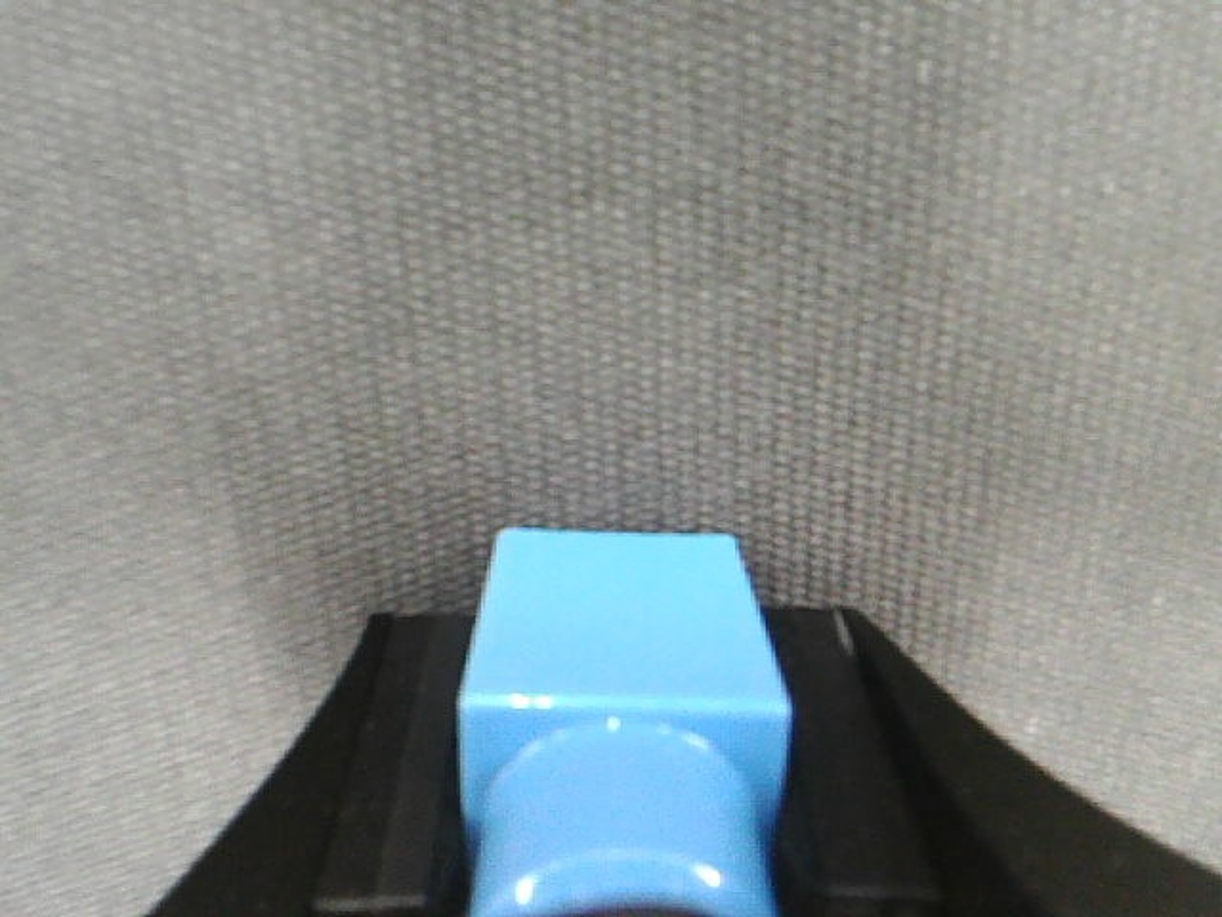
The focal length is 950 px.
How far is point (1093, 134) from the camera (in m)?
0.11
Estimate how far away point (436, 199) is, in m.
0.12
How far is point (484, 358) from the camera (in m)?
0.12
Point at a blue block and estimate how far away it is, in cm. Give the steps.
Pixel: (625, 715)
Opposite edges: (461, 723), (789, 723)
Span in the image = 789 - 461 = 328 px
Real span ~ 2.7 cm
Depth = focal length * real span / span in the image = 950 * 2.7 / 328 = 7.8 cm
